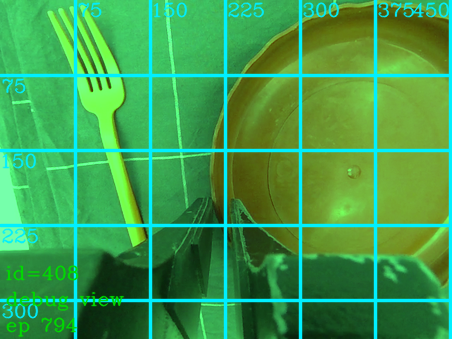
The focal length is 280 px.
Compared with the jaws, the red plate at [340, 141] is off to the right.
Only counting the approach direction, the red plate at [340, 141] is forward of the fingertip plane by 28 mm.
